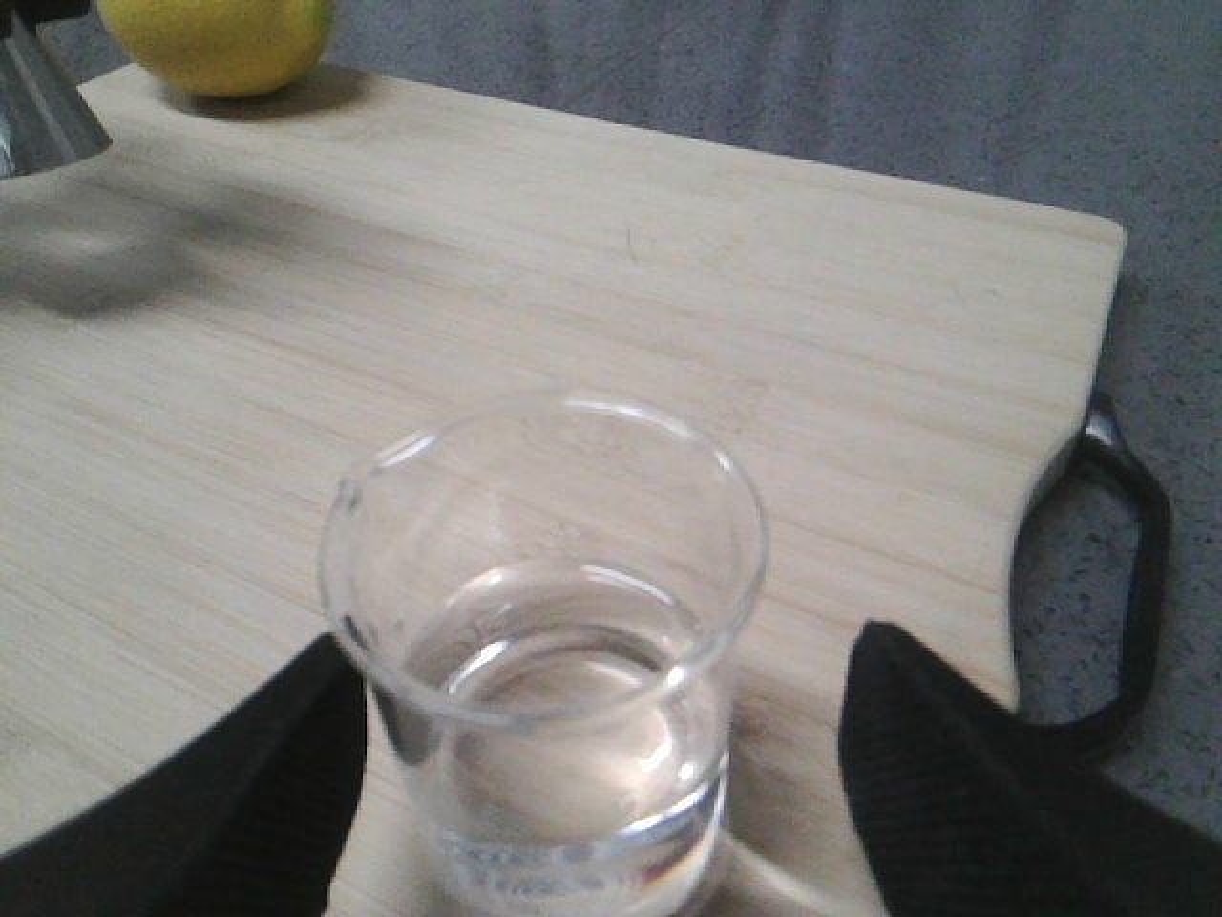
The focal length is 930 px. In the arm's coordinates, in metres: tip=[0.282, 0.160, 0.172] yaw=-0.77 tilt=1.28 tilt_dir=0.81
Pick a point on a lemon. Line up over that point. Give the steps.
Lemon: pixel (205, 46)
Going straight down, the gripper lands at: (627, 738)
Error right in the image ≈ -0.135 m
Error up in the image ≈ 0.263 m
Image right, in the arm's axes = (cos(yaw), sin(yaw)) = (cos(-0.77), sin(-0.77)) = (0.718, -0.696)
Image up, in the arm's axes = (-sin(yaw), cos(yaw)) = (0.696, 0.718)
Move = error right × image right + error up × image up = -0.135 × (0.718, -0.696) + 0.263 × (0.696, 0.718) = (0.086, 0.283) m
Target = tip + move = (0.282, 0.160) + (0.086, 0.283) = (0.368, 0.443) m
Length of the move = √(0.086² + 0.283²) = 0.296 m
Already lined up (within 0.02 m)? 0.296 ≥ 0.02, so no
